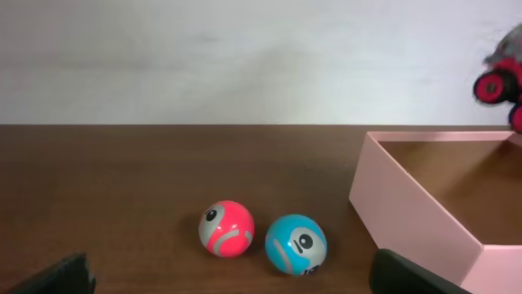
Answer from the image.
Wrist camera up/down from the tool axis toward the red toy truck ... up
tool tip to the blue ball (centimetres) ... 18
required lateral move for the red toy truck ... right
the red toy truck forward separation from the gripper tips along the gripper's pointing direction (centimetres) ... 21
